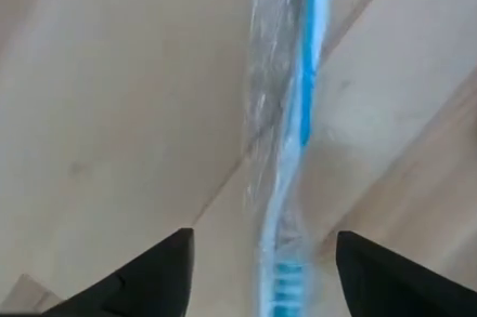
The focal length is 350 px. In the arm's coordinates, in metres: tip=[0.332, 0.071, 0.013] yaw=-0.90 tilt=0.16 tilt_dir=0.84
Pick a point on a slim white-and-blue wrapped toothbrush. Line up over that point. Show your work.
Slim white-and-blue wrapped toothbrush: pixel (288, 160)
Spot straight below the gripper: (261, 218)
Gap right in the image ≈ 0.009 m
Gap up in the image ≈ 0.022 m
Image right, in the arm's axes = (cos(yaw), sin(yaw)) = (cos(-0.90), sin(-0.90)) = (0.622, -0.783)
Image up, in the arm's axes = (-sin(yaw), cos(yaw)) = (0.783, 0.622)
Move = gap right · image right + gap up · image up = 0.009 · (0.622, -0.783) + 0.022 · (0.783, 0.622) = (0.023, 0.007) m
Goal = tip + move = (0.332, 0.071) + (0.023, 0.007) = (0.355, 0.078) m
Length of the move = √(0.023² + 0.007²) = 0.024 m
Lined up before moving (within 0.02 m)? 0.024 ≥ 0.02, so no
